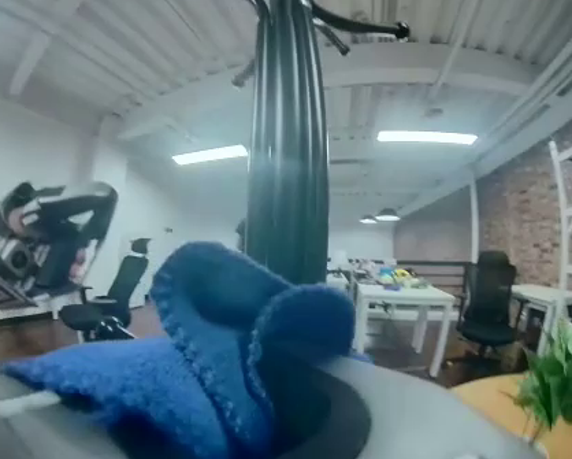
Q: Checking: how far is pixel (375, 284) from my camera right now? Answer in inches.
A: about 87.2 inches
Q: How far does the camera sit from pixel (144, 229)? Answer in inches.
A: about 131.3 inches
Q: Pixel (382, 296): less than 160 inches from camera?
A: yes
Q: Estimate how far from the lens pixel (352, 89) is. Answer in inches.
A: about 87.9 inches
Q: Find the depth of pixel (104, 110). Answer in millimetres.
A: about 2139 millimetres
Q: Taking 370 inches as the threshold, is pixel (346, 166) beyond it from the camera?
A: no
